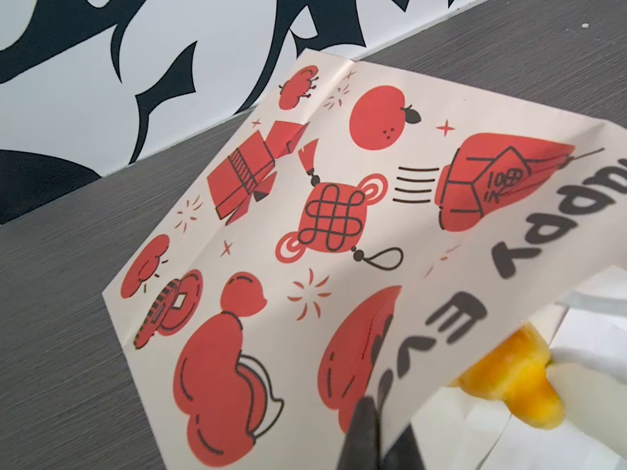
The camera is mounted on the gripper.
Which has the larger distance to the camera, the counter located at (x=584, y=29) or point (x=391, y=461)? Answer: The counter located at (x=584, y=29).
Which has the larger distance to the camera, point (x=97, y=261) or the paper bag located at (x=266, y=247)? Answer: Point (x=97, y=261).
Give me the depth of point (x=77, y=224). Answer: Roughly 48.2 centimetres.
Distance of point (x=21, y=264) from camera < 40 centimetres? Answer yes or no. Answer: No.
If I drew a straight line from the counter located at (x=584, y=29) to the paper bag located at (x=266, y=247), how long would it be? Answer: Roughly 42.2 centimetres.
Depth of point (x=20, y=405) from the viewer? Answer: Roughly 39.5 centimetres.
